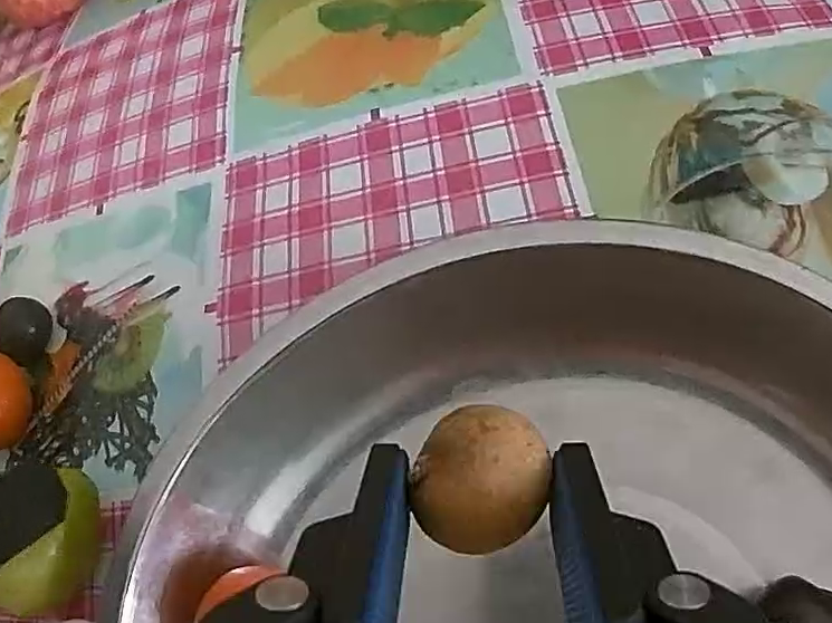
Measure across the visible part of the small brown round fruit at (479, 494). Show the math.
Real size ≈ 2.7 cm
Edges: (477, 555), (484, 404)
Size in pixels = √((484 - 477)² + (555 - 404)²) = 151 px
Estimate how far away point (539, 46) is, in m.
0.24
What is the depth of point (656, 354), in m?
0.18
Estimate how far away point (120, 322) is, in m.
0.23
